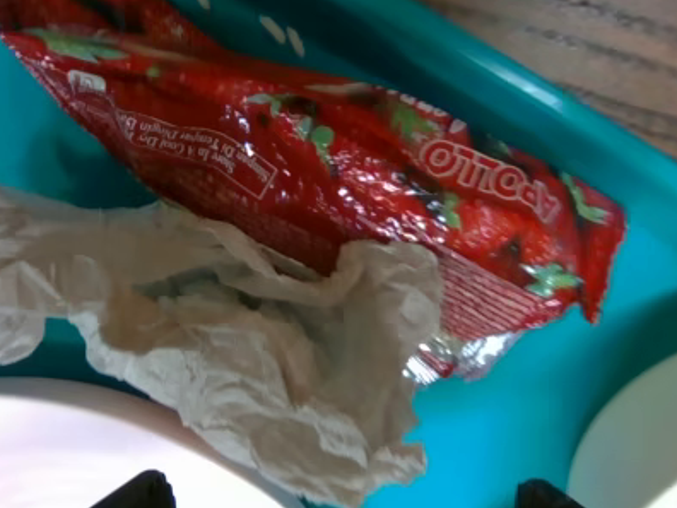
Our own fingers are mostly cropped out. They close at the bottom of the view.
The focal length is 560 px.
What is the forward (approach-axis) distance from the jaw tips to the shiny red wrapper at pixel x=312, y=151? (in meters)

0.031

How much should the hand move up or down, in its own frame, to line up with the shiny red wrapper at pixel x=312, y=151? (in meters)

0.053 up

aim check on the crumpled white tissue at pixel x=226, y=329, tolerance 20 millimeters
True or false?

False.

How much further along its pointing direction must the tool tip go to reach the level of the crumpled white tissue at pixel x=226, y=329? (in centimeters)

2.2

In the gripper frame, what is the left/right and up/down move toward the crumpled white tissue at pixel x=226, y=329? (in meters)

0.022 to the left / 0.022 up

